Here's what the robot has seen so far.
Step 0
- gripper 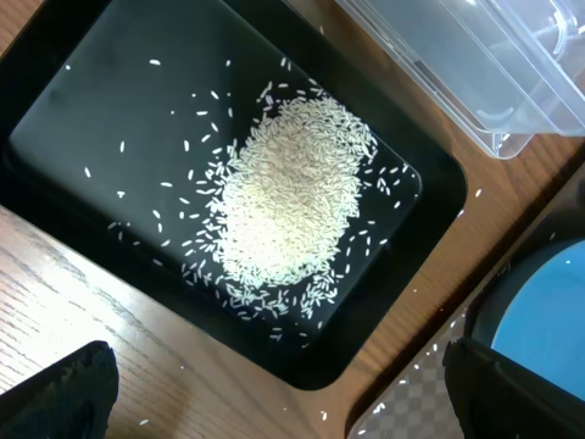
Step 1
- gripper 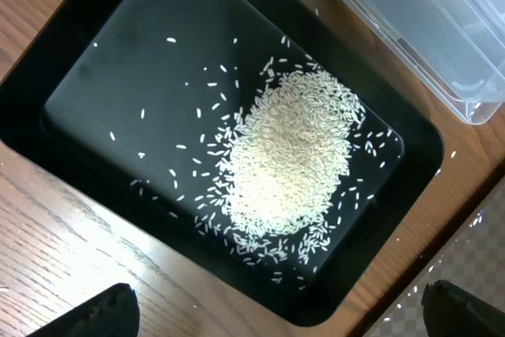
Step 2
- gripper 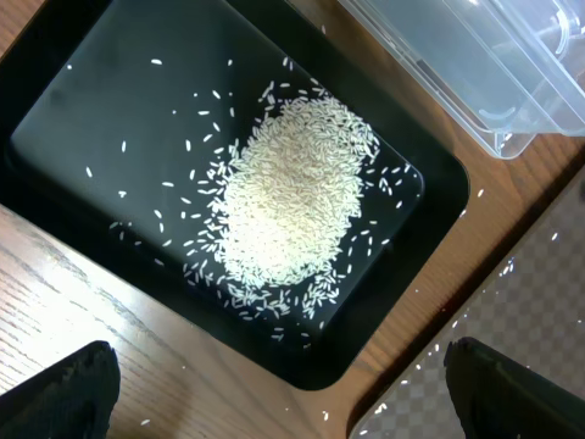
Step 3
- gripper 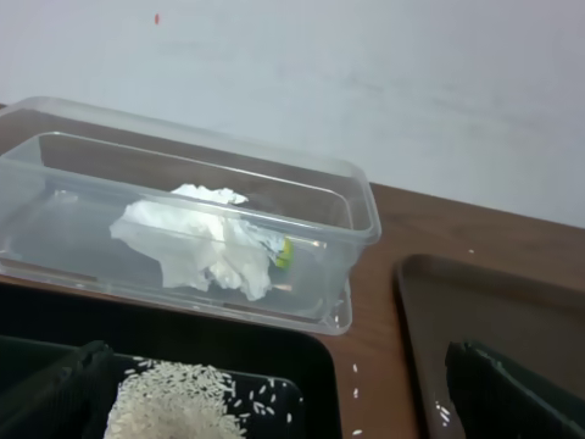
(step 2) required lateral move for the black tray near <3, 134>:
left
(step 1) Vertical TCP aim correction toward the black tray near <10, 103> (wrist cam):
up
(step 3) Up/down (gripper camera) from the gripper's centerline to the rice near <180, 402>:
down
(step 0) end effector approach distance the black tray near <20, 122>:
17.1 cm
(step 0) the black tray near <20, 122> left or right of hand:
left
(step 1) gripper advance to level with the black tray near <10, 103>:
14.0 cm
